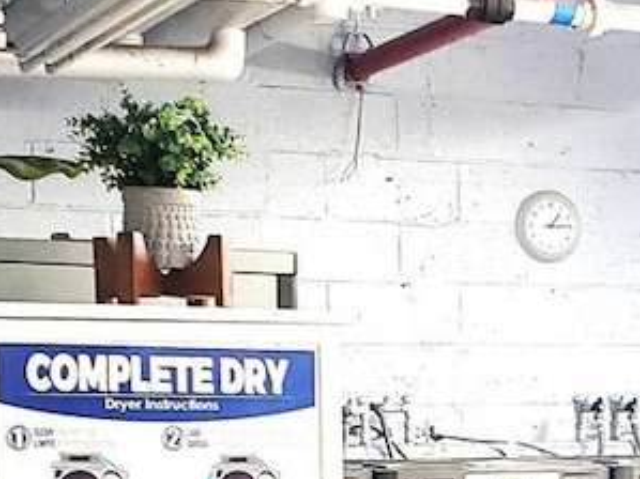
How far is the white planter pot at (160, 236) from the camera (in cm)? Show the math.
Opposite edges: (165, 188), (165, 275)
Actual size ≈ 12.9 cm
Size in pixels = 275 - 188 = 87 px
Focal length ≈ 2170 px
Distance = focal length × actual size / size in pixels = 2170 × 12.9 / 87 = 321.8 cm
